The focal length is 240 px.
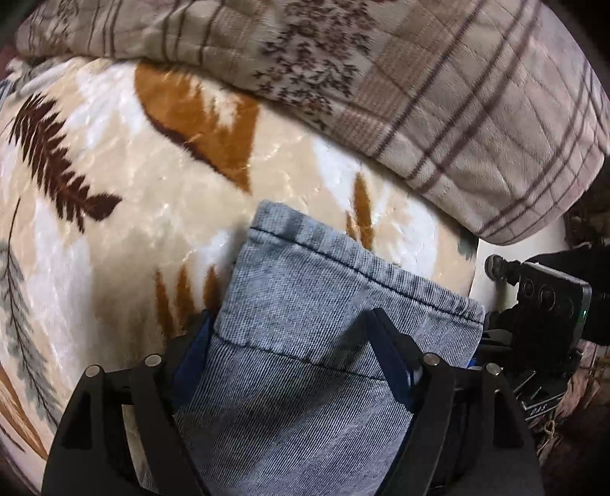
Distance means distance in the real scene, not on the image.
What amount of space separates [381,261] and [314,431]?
0.103m

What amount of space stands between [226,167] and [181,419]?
0.141 meters

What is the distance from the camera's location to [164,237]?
4.34 inches

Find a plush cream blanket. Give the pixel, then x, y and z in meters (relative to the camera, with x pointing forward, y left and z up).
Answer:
[126,213], at (0.106, 0.094, 0.020)

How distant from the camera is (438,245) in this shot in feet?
0.488

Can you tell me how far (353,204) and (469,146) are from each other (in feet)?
0.282

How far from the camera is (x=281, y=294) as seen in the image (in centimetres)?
10.8

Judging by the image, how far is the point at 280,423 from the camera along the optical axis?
0.329ft

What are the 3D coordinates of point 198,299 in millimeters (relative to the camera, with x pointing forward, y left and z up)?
(111, 48, -25)

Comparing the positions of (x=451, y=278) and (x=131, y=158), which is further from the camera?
(x=451, y=278)

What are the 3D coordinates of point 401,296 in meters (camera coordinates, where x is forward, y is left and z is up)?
(0.118, -0.059, -0.026)

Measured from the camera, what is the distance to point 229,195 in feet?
0.392

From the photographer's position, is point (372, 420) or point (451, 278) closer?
point (372, 420)

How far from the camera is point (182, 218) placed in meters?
0.113

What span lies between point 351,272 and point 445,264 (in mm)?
95

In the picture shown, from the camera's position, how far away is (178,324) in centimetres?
10.8

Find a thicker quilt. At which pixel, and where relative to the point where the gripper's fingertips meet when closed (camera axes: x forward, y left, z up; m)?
[438, 87], offset (-0.043, -0.080, 0.124)

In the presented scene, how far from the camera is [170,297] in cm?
10.8
